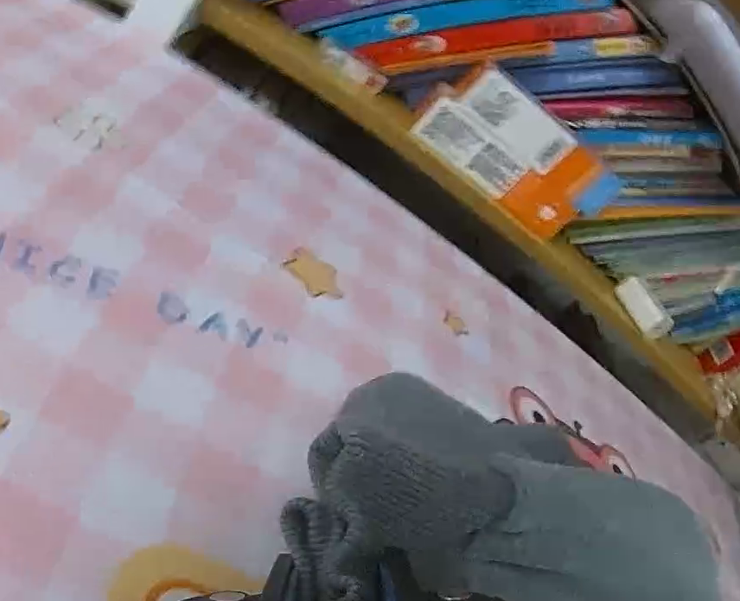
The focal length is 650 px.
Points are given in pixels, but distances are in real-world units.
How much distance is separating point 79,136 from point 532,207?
350 mm

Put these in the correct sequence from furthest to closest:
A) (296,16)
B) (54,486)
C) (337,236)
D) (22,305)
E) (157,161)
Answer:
(296,16) → (337,236) → (157,161) → (22,305) → (54,486)

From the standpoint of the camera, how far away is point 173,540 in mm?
183

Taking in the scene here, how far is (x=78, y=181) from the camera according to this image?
0.893 ft

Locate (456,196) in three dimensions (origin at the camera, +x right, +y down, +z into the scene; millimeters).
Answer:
(68, -83, 504)

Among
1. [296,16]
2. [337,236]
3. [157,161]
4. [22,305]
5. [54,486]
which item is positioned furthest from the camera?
[296,16]

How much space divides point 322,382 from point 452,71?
0.334 m

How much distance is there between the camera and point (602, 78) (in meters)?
0.504

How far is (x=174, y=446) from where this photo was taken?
20.9cm

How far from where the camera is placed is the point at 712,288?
59.8 centimetres

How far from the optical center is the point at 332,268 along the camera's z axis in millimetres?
357

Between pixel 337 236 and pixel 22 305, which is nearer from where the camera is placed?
pixel 22 305

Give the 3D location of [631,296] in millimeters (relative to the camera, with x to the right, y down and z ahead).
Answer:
(239, -10, 560)

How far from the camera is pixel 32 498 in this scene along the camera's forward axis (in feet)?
0.530

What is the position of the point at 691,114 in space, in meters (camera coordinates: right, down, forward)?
(0.278, -0.173, 0.502)

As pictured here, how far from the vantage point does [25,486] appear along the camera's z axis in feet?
0.534

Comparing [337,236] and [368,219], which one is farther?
[368,219]

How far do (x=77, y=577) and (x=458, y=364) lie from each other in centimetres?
26.1

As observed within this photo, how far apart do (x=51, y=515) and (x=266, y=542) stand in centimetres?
7.5

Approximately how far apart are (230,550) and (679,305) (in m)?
0.566

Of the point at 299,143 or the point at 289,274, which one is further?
the point at 299,143

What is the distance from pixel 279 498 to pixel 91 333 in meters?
0.092

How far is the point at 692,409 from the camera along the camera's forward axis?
0.642m
